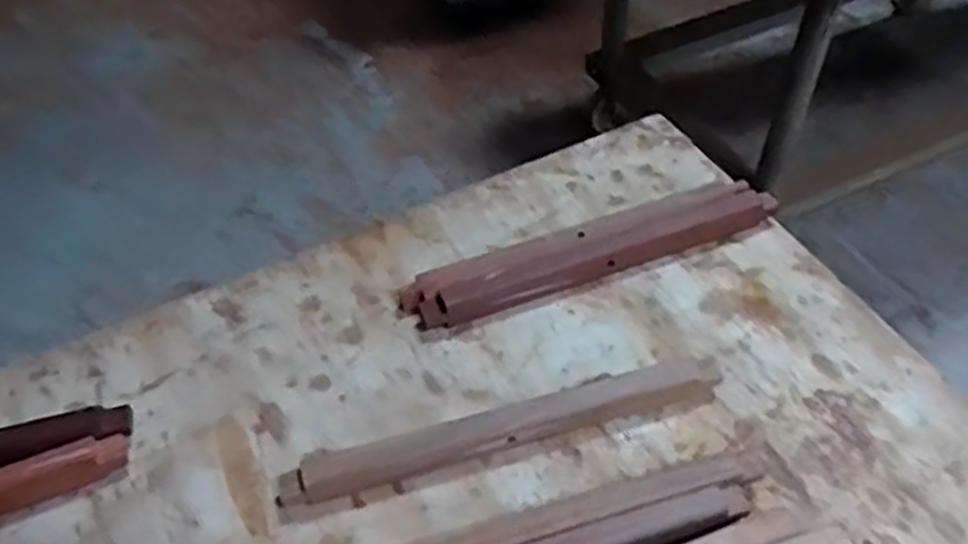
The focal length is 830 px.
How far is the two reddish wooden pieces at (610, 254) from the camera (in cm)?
68.3
